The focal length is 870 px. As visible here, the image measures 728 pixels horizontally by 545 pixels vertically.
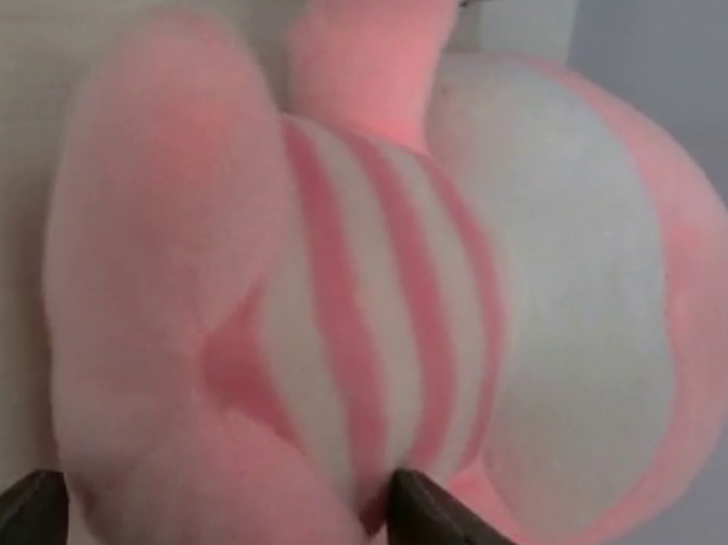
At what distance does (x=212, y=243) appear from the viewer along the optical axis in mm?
117

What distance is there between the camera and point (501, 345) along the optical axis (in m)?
0.168

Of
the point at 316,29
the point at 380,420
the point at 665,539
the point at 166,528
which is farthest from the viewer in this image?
the point at 665,539

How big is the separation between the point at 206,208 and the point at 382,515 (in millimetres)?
62

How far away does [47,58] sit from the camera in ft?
0.494

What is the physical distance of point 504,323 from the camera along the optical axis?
16.8 centimetres

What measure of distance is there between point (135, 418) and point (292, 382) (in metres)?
0.024

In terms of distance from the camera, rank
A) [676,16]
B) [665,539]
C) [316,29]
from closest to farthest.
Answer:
[316,29]
[665,539]
[676,16]

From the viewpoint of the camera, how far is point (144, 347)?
0.387 feet

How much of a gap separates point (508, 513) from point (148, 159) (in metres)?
0.107

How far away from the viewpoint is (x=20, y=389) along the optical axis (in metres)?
0.151

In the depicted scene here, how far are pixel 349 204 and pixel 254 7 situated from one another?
76 mm

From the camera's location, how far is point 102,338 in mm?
120

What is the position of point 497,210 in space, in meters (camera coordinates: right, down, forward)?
(0.025, -0.011, 0.173)

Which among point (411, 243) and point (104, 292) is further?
point (411, 243)

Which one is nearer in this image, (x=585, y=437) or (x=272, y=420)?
(x=272, y=420)

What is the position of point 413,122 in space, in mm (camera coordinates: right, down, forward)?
(9, -28, 170)

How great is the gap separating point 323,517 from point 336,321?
0.098 feet

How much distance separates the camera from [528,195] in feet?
0.579

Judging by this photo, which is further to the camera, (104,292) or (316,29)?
(316,29)

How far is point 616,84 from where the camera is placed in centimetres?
53.0

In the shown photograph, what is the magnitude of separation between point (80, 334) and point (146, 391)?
1.3 centimetres

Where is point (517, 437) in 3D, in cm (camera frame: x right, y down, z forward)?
(3.1, 3.4, 17.7)
